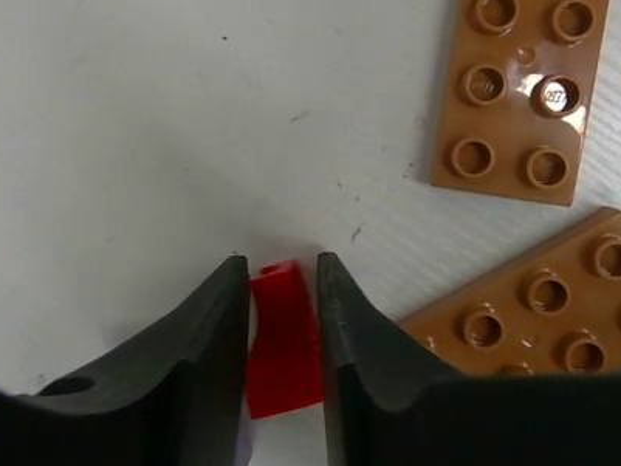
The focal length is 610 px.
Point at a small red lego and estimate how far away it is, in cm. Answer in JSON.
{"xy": [285, 342], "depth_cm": 14.7}
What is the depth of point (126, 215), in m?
0.158
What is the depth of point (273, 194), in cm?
15.2
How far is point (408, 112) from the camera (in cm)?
14.6
